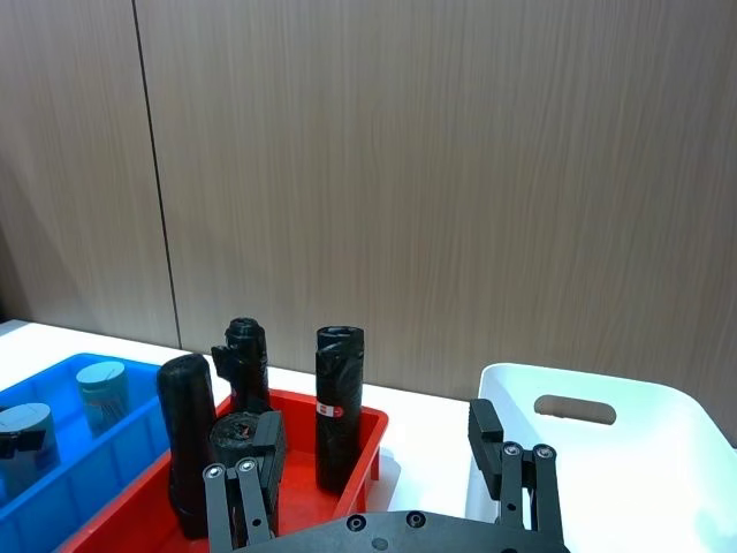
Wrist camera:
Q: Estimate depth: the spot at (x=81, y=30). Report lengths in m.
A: Looks like 0.62 m.
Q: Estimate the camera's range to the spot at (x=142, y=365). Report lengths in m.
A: Estimated at 0.55 m.
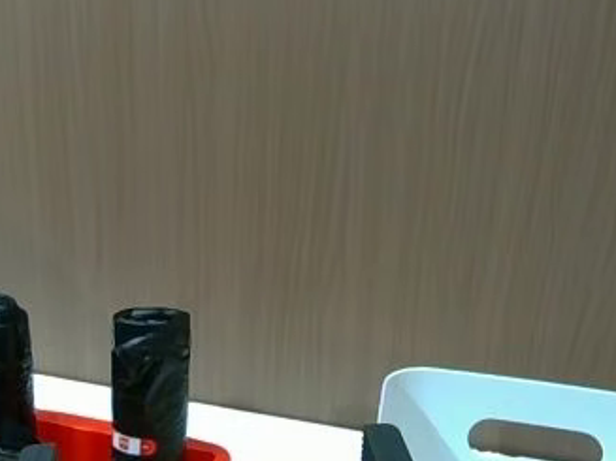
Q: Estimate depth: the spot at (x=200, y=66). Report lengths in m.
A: Looks like 0.56 m.
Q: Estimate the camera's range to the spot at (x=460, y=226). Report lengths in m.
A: Estimated at 0.57 m.
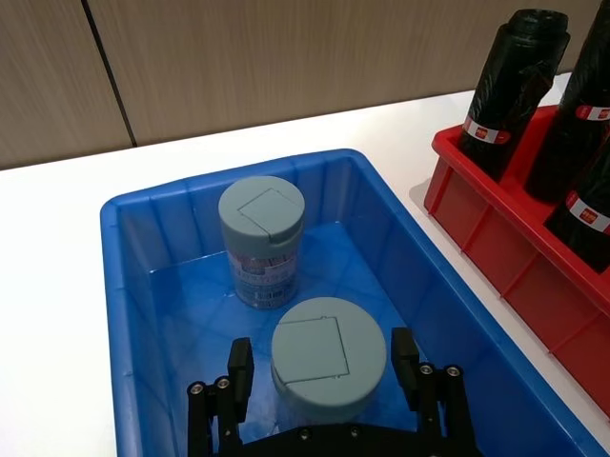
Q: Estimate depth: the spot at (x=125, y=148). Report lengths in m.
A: Looks like 0.38 m.
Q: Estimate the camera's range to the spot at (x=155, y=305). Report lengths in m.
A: Estimated at 0.25 m.
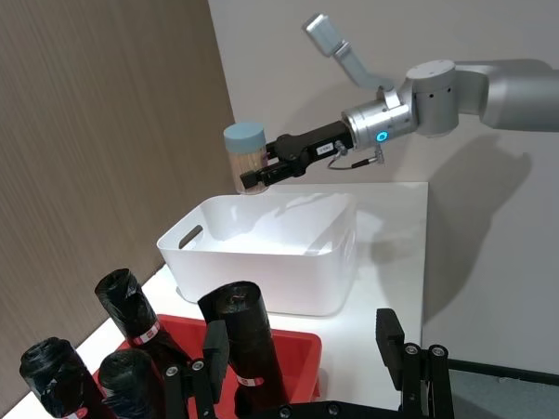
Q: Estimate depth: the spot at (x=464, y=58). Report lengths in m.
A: Looks like 0.76 m.
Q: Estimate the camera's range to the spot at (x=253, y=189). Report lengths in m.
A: Estimated at 0.45 m.
